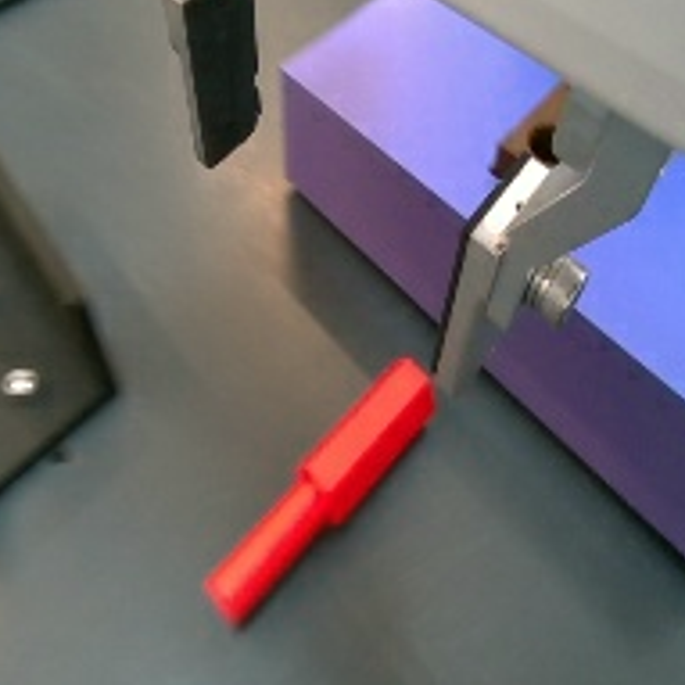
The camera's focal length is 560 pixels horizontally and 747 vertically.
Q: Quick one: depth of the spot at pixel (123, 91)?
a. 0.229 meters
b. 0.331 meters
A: b.
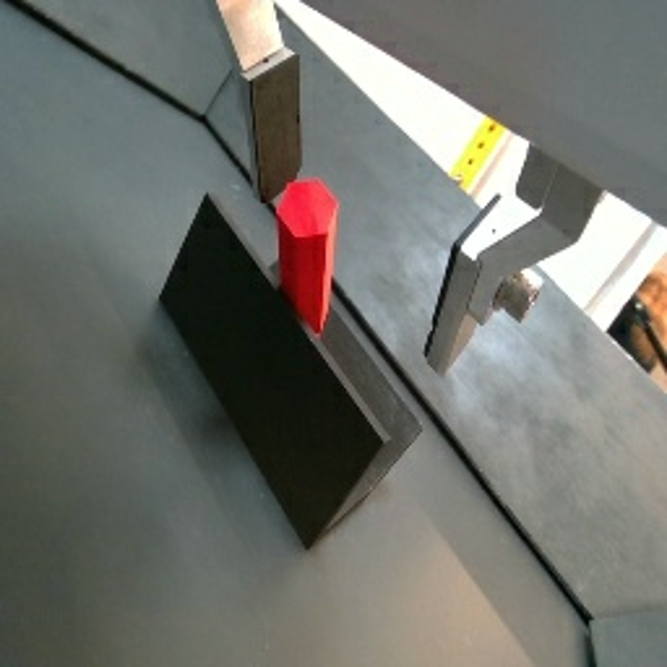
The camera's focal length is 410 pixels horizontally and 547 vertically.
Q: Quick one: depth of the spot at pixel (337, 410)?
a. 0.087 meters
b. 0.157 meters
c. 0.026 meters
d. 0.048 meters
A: b.
